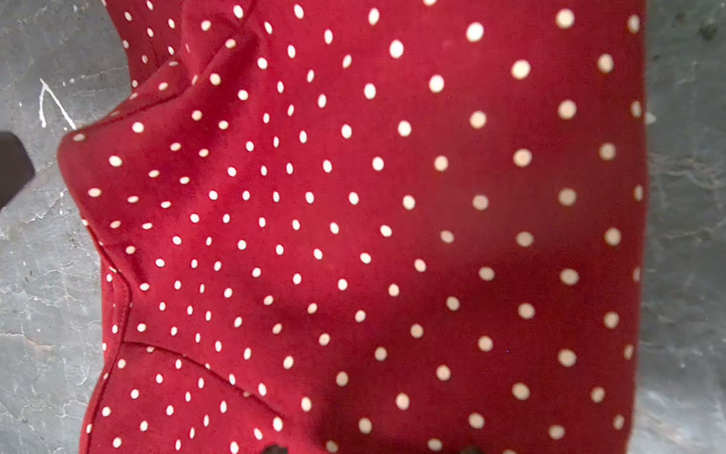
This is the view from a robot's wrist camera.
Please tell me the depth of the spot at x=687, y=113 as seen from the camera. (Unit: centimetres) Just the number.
11

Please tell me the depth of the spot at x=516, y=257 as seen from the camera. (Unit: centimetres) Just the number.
9

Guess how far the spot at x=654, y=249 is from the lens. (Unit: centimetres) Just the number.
11

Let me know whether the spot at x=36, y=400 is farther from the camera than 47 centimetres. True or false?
false

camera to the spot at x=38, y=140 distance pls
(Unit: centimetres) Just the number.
24

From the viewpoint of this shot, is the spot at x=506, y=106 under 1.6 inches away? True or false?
false

